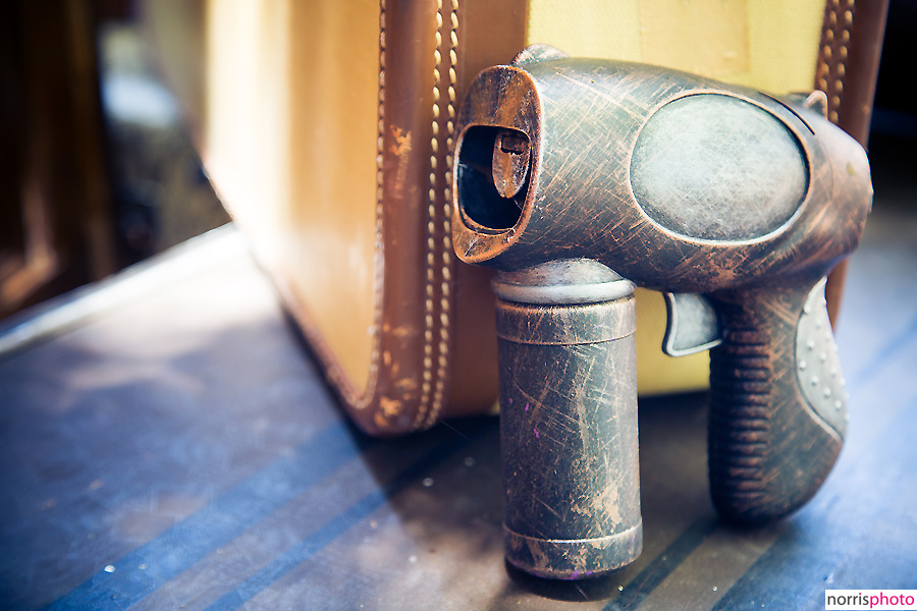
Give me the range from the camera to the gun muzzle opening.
around 0.277 m
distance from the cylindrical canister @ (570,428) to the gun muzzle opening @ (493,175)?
around 0.077 m
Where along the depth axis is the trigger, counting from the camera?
around 0.298 m
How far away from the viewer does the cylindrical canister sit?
around 0.271 m
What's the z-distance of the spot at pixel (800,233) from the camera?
around 0.279 m
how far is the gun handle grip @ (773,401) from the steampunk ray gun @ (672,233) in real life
around 0.071 m
